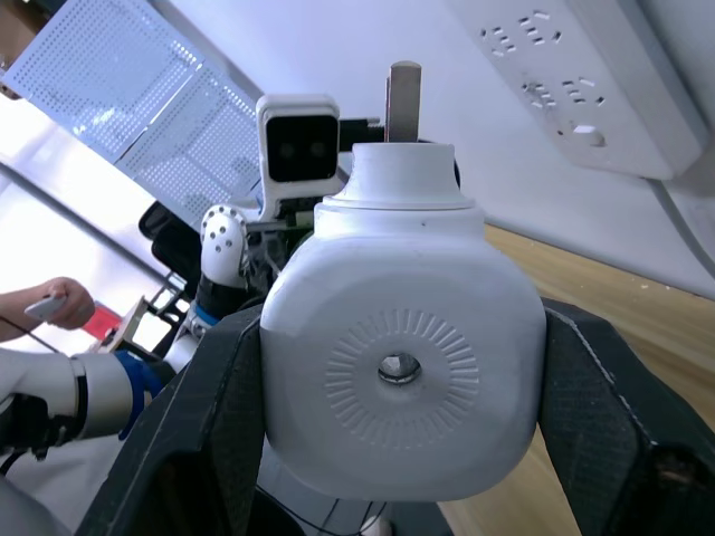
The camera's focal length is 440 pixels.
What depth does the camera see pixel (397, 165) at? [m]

0.088 m from the camera.

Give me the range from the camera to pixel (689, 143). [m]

Close to 0.223 m.

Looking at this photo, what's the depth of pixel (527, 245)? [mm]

That's 540 mm.

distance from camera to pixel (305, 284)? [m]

Somewhere near 0.084 m.

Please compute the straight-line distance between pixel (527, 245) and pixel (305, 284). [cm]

It comes to 50.9 cm.

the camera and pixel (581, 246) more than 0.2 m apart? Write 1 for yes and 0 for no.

1

